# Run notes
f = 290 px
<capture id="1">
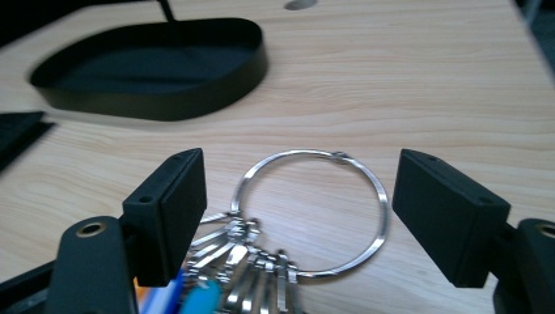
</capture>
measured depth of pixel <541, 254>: 0.055 metres
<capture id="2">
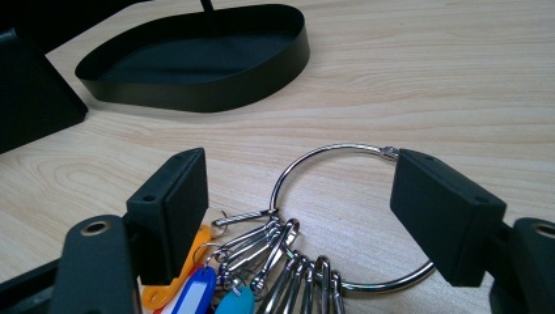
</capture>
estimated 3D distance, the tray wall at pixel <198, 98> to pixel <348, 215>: 0.159 metres
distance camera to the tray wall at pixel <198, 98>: 0.238 metres
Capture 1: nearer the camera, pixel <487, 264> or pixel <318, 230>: Pixel <487, 264>
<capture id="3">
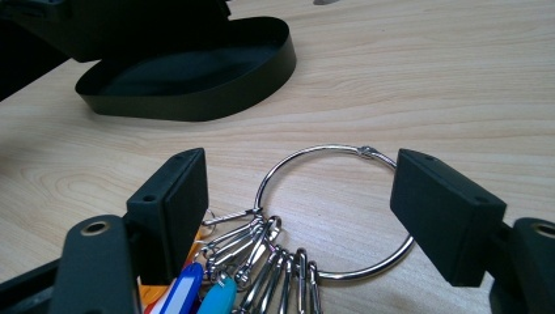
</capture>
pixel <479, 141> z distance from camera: 0.159 metres
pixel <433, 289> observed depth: 0.115 metres
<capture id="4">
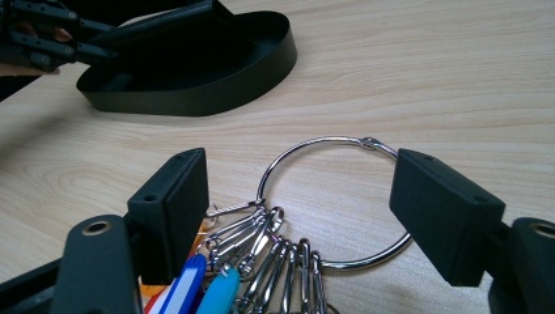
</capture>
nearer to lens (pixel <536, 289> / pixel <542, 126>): Pixel <536, 289>
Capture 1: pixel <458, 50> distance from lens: 0.254 metres
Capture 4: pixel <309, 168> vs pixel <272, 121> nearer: Pixel <309, 168>
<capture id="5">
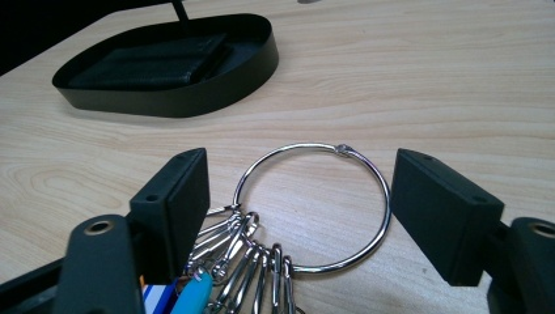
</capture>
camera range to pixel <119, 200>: 0.201 metres
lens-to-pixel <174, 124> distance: 0.255 metres
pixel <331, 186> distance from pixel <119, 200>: 0.148 metres
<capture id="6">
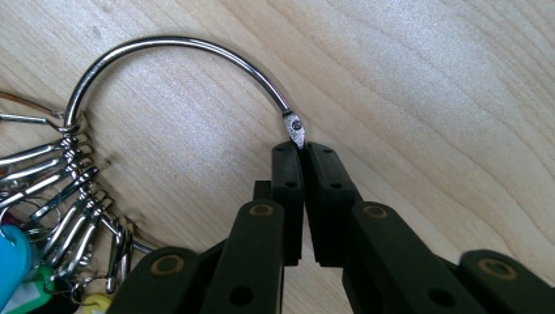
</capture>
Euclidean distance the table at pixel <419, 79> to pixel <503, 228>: 0.075 metres
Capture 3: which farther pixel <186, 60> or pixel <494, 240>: Pixel <186, 60>
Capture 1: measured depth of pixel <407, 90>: 0.227 metres
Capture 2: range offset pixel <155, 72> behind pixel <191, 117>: 0.092 metres
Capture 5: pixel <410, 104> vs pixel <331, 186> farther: Pixel <410, 104>
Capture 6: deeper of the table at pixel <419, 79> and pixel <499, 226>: Pixel <499, 226>
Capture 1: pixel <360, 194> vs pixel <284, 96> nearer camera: Pixel <360, 194>
